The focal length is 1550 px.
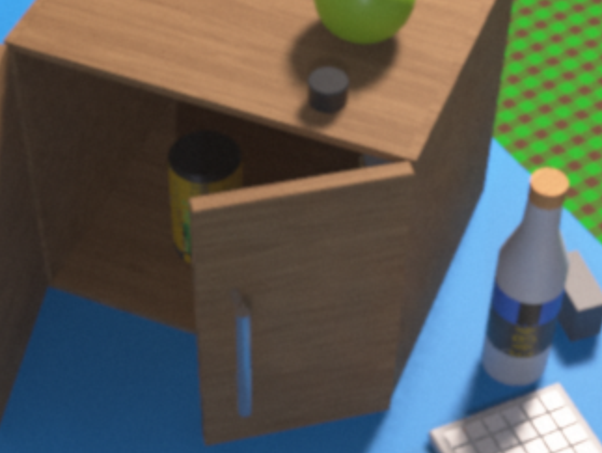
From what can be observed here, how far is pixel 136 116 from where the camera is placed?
1523 millimetres

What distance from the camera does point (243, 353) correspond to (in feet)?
3.88

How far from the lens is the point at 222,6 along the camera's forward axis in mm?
1256

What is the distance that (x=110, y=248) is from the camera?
1.47 meters

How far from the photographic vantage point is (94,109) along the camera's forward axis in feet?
4.64

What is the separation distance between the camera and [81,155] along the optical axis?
4.651 feet

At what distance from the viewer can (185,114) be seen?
159.1cm

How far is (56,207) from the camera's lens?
139.9 centimetres

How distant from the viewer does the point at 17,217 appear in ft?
4.30
